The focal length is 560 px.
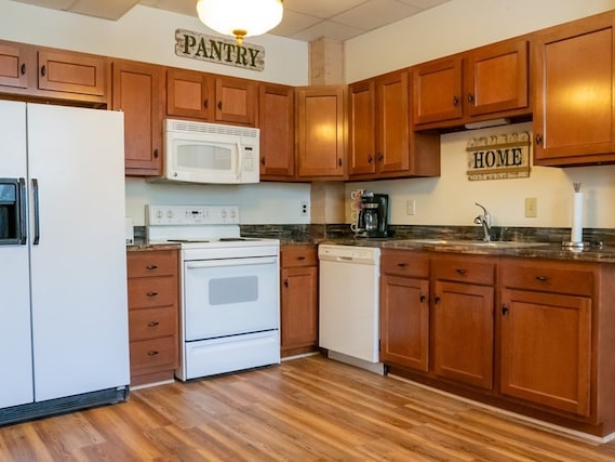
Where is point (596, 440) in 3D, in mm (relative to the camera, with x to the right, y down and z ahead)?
(1343, 976, 2609)

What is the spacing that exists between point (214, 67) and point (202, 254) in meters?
1.57

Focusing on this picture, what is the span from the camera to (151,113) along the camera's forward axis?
3646mm

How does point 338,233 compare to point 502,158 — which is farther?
point 338,233

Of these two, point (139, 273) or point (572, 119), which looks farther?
point (139, 273)

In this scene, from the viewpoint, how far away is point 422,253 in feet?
11.0

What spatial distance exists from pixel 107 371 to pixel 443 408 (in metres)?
1.89

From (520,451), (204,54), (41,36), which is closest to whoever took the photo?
(520,451)

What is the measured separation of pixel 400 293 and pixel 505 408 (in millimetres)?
891

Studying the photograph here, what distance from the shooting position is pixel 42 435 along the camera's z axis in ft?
8.84

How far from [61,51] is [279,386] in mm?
2445

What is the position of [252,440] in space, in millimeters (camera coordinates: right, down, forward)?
(-263, 999, 2642)

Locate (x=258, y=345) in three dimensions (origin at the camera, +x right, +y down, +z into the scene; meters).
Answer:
(-0.34, 0.79, 3.84)

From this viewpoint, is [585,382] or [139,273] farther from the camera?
[139,273]

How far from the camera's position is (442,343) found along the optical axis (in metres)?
3.25

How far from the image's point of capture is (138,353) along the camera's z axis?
133 inches

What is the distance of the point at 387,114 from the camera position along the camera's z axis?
3947 millimetres

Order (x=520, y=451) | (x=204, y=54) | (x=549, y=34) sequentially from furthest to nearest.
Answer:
(x=204, y=54), (x=549, y=34), (x=520, y=451)

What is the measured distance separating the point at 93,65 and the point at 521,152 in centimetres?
269

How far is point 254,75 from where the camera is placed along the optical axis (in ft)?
14.6

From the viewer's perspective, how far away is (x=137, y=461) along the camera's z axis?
241 cm

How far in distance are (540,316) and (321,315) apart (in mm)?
1707

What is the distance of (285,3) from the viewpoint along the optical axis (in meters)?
3.89
